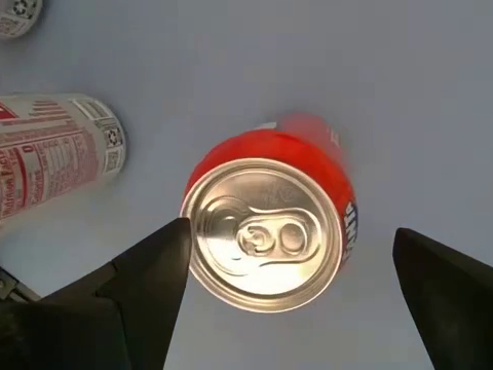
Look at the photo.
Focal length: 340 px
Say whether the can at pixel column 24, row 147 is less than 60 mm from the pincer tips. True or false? false
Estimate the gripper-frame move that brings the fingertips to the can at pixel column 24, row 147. 117 mm to the left / 20 mm up / 49 mm forward
